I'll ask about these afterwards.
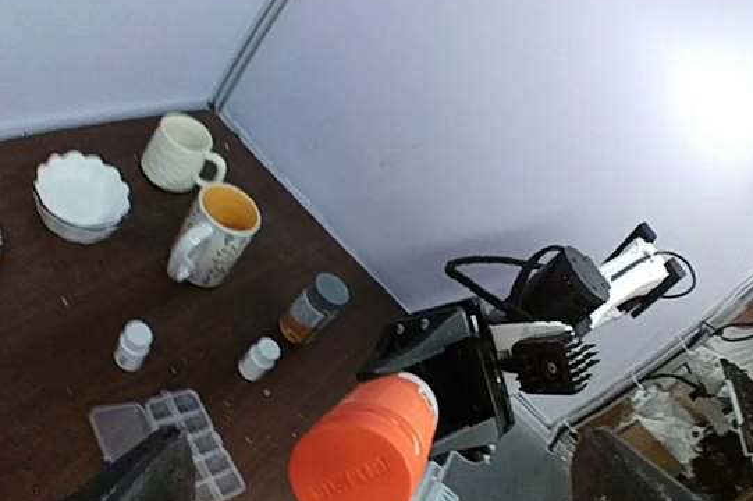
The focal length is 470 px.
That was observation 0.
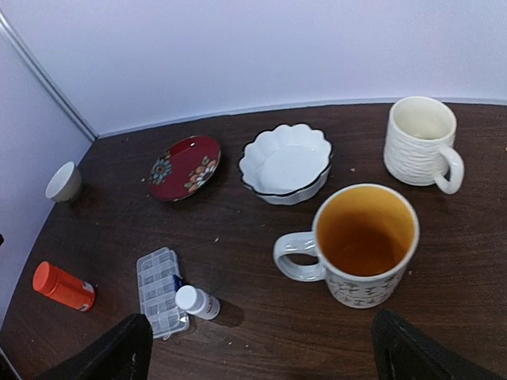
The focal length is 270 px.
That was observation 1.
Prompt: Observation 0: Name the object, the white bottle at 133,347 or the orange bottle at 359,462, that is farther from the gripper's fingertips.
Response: The white bottle.

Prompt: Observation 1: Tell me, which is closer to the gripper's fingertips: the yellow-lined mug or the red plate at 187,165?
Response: The yellow-lined mug.

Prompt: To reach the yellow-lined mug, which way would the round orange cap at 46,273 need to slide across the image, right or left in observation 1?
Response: Right.

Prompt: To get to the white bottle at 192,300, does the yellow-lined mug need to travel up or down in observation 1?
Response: Down.

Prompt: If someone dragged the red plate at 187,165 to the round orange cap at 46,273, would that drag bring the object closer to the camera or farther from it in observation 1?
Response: Closer.

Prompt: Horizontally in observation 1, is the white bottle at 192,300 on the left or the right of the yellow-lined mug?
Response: Left.

